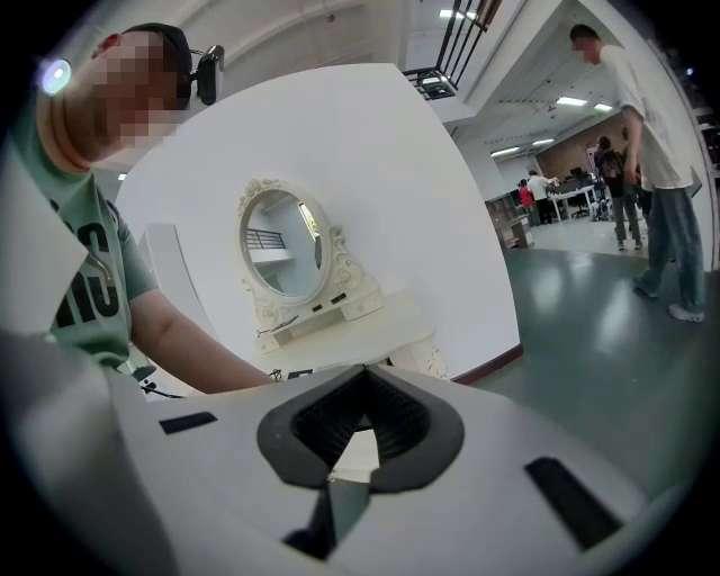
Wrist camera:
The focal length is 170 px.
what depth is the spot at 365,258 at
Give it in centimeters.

81.5 cm

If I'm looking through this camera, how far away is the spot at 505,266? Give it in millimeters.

767 mm

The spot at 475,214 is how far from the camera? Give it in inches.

29.0 in

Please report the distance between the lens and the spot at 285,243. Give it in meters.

0.845 m

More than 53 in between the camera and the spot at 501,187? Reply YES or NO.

YES

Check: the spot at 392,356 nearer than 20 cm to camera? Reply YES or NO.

NO

